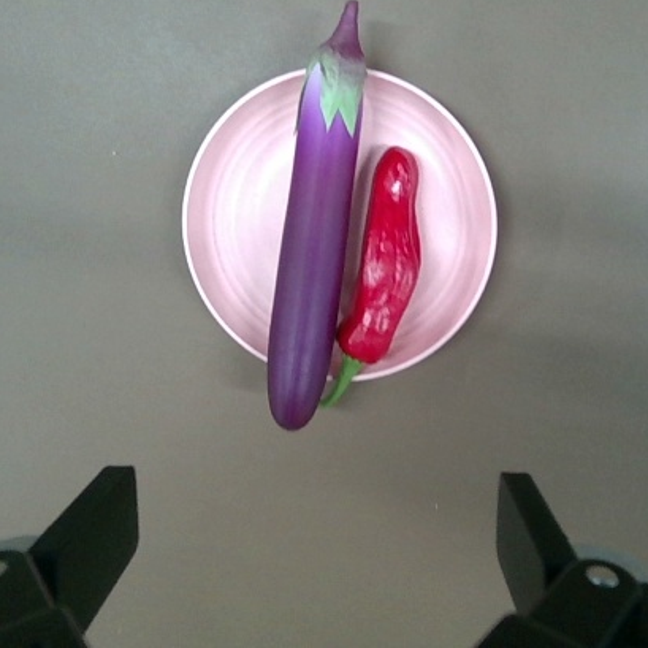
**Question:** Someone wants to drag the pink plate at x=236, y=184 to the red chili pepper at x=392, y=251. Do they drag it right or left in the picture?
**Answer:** right

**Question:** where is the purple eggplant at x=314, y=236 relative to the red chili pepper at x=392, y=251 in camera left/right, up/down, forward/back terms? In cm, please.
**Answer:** 4.6cm to the left / 0.8cm up / 1.6cm back

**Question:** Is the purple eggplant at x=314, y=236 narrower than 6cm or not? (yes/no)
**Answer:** yes

